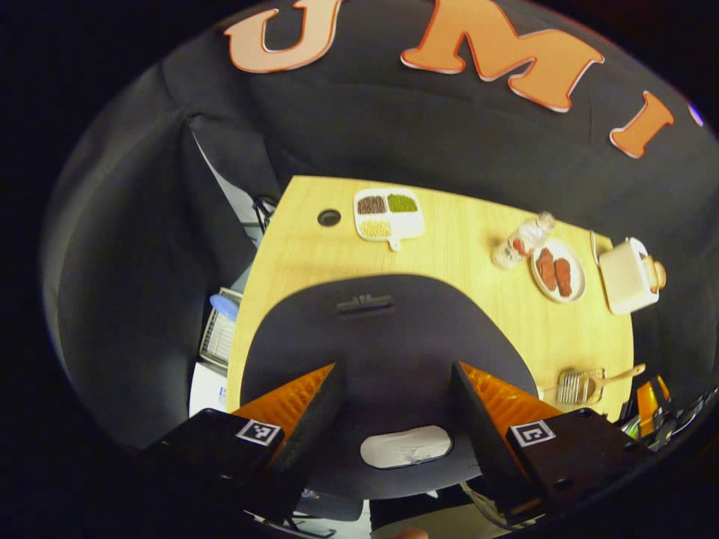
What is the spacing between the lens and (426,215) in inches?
22.22

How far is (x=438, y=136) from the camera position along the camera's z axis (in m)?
0.448

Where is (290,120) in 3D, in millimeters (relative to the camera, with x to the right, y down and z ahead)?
(-193, -425, 479)

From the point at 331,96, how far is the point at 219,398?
1071 mm

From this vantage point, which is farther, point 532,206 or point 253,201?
point 253,201

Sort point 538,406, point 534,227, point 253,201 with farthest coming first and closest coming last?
1. point 253,201
2. point 534,227
3. point 538,406

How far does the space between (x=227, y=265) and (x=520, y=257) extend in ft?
3.743

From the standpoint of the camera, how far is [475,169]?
50.7 centimetres

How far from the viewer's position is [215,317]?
0.997m

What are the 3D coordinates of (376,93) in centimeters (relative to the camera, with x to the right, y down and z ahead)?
(1.5, -41.1, 36.4)

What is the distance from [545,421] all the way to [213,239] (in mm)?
1087

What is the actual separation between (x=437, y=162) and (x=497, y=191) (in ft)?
0.653

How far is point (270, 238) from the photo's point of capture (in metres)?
0.530

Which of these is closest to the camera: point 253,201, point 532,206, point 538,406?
point 538,406

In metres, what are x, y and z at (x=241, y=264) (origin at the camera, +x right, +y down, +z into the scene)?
(-0.616, -0.031, 1.141)

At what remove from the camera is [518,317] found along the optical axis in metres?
0.432

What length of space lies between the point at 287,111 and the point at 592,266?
1016 millimetres

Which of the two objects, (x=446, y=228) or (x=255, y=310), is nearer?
(x=255, y=310)

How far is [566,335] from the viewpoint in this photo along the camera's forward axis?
401 mm

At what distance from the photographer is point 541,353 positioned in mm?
393

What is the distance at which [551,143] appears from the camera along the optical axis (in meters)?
0.334

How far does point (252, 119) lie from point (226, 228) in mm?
580
